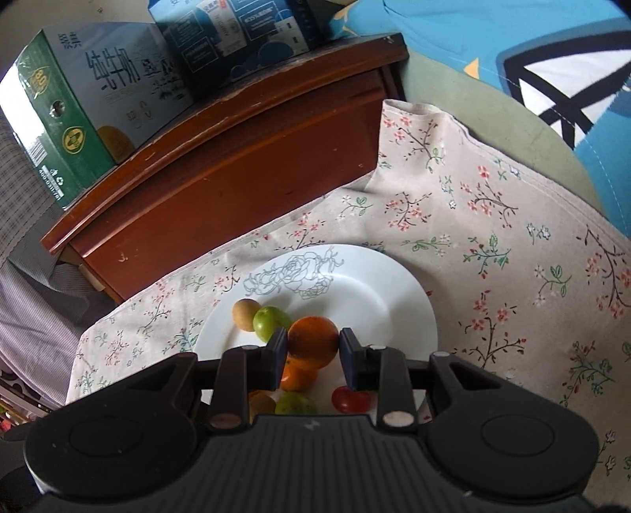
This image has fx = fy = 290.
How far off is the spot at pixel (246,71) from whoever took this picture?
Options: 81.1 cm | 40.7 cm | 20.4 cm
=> 40.7 cm
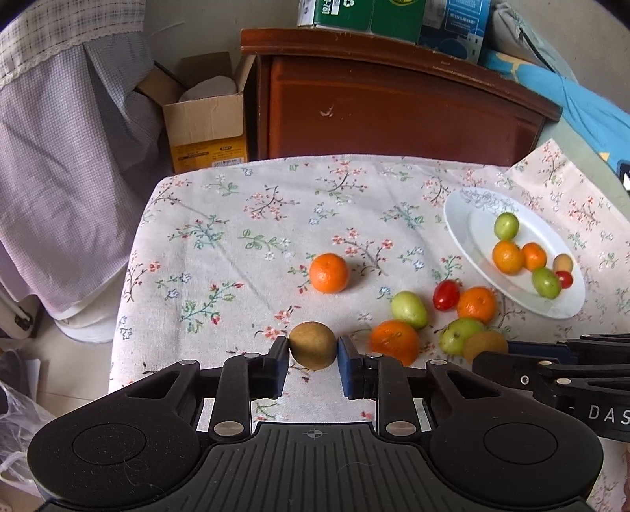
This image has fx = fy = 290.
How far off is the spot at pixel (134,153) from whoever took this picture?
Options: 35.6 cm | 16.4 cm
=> 35.6 cm
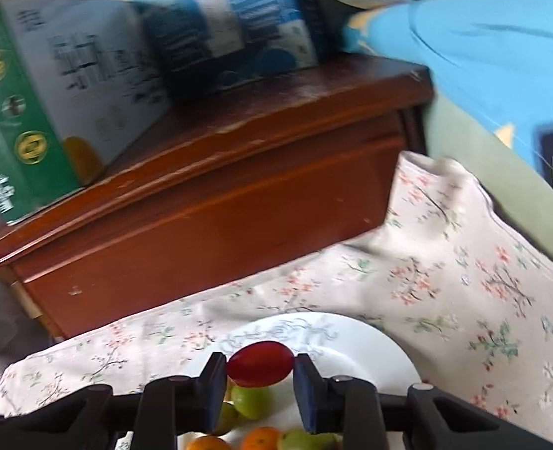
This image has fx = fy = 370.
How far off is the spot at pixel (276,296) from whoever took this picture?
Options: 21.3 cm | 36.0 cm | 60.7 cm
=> 36.0 cm
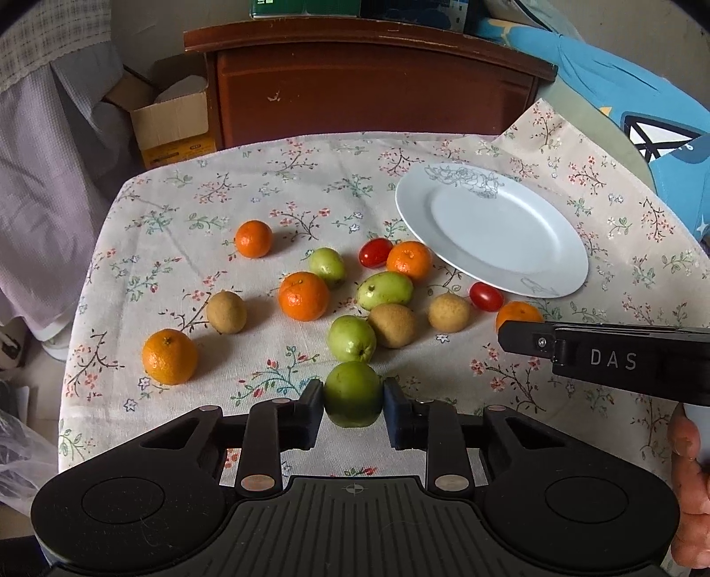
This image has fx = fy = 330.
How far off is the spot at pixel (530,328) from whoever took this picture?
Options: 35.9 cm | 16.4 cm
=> 16.4 cm
